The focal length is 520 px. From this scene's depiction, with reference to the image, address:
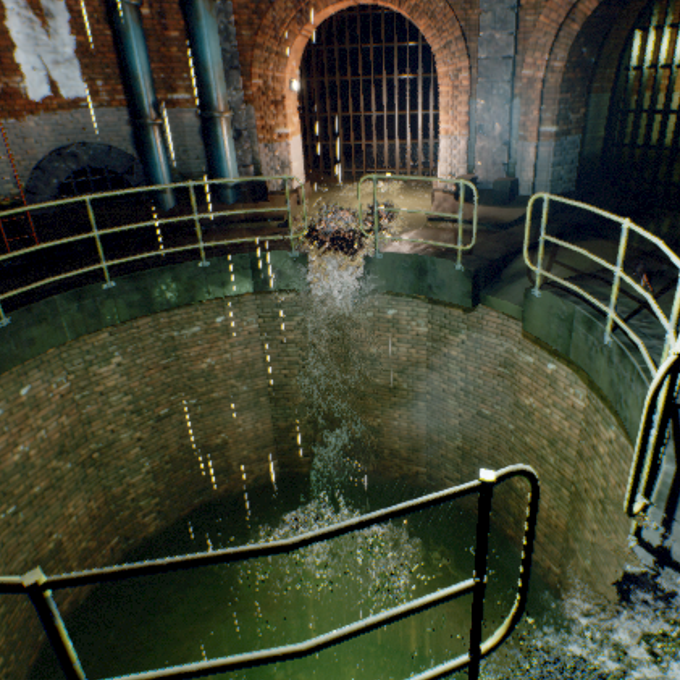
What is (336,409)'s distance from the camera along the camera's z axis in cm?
1047

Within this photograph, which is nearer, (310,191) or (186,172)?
(186,172)

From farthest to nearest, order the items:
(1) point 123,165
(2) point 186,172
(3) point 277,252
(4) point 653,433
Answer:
1. (2) point 186,172
2. (1) point 123,165
3. (3) point 277,252
4. (4) point 653,433

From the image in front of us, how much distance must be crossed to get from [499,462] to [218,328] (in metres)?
5.46

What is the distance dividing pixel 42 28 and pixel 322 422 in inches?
341

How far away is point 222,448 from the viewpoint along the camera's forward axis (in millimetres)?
10389

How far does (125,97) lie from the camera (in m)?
10.1

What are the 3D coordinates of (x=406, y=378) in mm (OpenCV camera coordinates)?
(1272, 703, 9622)

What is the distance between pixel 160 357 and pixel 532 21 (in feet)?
28.9

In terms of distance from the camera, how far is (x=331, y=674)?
13.2m

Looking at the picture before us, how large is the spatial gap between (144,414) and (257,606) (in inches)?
238

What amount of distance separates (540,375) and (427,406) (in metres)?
2.77

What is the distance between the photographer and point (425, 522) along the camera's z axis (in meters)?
11.0

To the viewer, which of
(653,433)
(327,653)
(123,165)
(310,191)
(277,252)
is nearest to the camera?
(653,433)

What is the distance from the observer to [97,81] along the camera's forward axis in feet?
32.3

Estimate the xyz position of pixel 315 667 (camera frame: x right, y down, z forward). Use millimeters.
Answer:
(-529, 8087, 13334)

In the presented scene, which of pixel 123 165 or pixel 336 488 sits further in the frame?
pixel 336 488

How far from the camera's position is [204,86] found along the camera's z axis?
10.1 metres

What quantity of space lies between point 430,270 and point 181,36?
22.5 feet

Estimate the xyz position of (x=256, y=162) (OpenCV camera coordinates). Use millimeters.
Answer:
(-1792, -3908, 11311)

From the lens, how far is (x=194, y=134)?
10837 millimetres

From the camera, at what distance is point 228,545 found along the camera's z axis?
37.5 feet

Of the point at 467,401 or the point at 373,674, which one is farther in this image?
the point at 373,674
